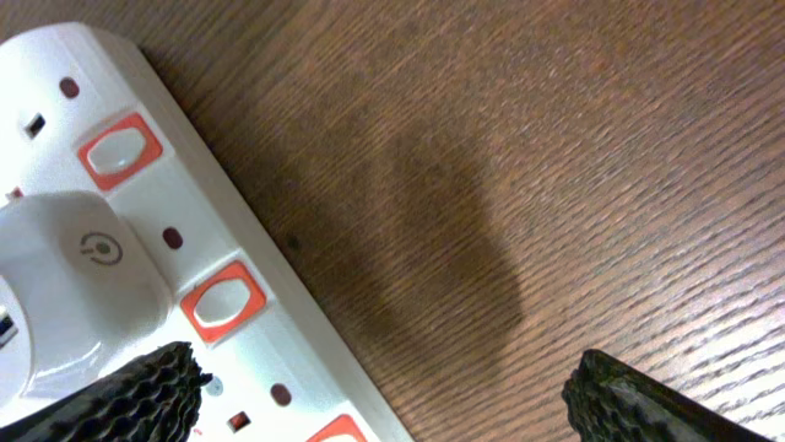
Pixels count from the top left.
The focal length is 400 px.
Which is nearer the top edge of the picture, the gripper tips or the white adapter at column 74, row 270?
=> The white adapter at column 74, row 270 is nearer the top of the picture than the gripper tips.
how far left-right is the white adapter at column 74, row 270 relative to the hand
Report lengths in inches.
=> It comes to 2.7 inches to the left.
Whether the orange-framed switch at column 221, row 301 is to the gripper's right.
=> No.
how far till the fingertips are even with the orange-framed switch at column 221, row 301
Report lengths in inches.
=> 0.9 inches from the fingertips.
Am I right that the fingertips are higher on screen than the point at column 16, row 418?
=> Yes.
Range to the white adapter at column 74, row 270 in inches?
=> Roughly 3.4 inches from the viewpoint.
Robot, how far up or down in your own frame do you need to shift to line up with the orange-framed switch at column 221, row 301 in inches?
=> It's 0.1 inches up.
